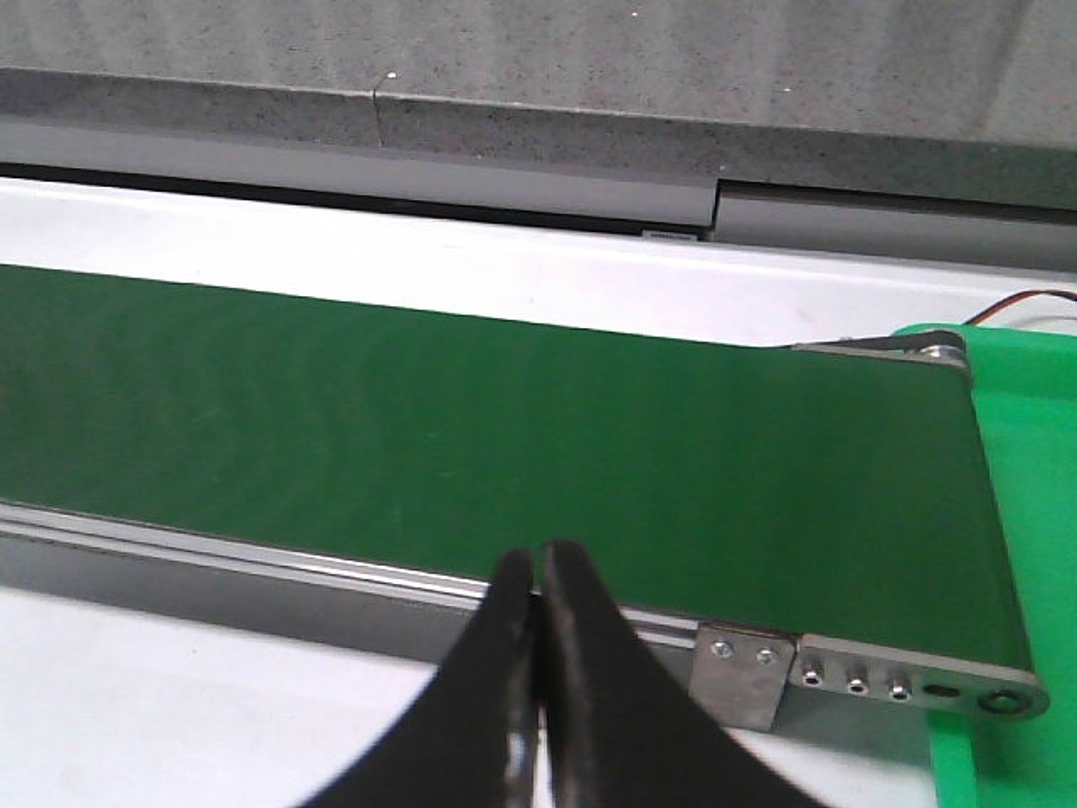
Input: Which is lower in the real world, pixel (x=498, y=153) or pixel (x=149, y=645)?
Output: pixel (x=149, y=645)
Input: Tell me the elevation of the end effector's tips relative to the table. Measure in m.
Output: around 0.219 m
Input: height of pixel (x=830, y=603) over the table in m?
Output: around 0.059 m
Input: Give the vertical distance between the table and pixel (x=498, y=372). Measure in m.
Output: around 0.062 m
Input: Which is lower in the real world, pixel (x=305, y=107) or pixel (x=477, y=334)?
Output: pixel (x=477, y=334)
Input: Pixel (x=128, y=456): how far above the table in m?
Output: around 0.066 m
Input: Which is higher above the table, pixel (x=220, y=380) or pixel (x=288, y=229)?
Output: pixel (x=220, y=380)
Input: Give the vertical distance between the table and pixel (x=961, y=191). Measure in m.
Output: around 0.059 m
